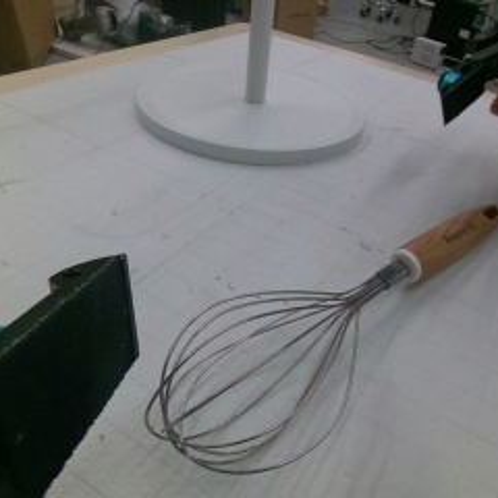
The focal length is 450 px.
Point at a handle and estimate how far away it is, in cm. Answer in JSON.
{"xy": [440, 245], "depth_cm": 26.0}
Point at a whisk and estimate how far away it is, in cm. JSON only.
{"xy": [254, 353], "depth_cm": 20.8}
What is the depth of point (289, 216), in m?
0.299
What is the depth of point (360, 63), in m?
0.606
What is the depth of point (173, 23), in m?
2.277
